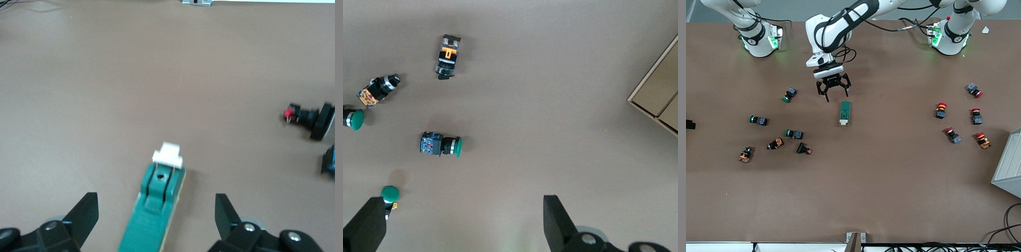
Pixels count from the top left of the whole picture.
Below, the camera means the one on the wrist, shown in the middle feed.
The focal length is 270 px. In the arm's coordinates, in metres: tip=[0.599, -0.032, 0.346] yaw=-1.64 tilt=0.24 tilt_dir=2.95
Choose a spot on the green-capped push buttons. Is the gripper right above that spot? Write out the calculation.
Green-capped push buttons: at (440, 144)
Where the gripper would land: (479, 68)
Error right in the image ≈ -0.075 m
Error up in the image ≈ -0.143 m
Image right, in the arm's axes = (cos(yaw), sin(yaw)) = (cos(-1.64), sin(-1.64)) = (-0.069, -0.998)
Image up, in the arm's axes = (-sin(yaw), cos(yaw)) = (0.998, -0.069)
Move = error right × image right + error up × image up = -0.075 × (-0.069, -0.998) + (-0.143) × (0.998, -0.069) = (-0.138, 0.085) m
Goal = tip + move = (0.599, -0.032) + (-0.138, 0.085) = (0.461, 0.053) m
Distance to move = √((-0.138)² + 0.085²) = 0.162 m
Lined up (within 0.02 m)? 0.162 ≥ 0.02, so no
